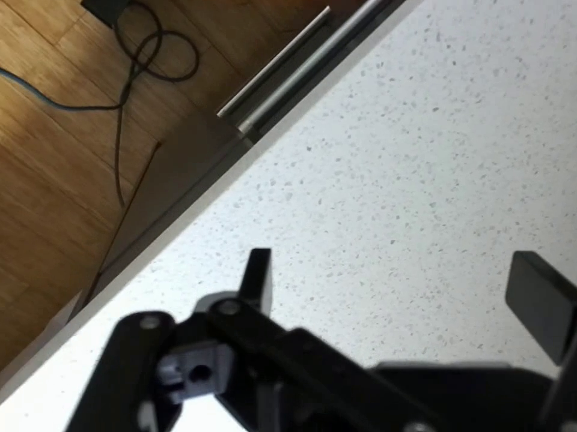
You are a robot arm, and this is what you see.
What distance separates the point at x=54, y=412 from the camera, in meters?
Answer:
0.329 meters
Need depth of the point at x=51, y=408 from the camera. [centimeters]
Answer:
32.7 centimeters
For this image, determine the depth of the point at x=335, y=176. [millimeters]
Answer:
301 millimeters
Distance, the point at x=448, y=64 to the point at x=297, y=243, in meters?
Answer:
0.158 meters
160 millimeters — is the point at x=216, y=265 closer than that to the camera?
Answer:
No
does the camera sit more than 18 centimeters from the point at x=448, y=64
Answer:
Yes
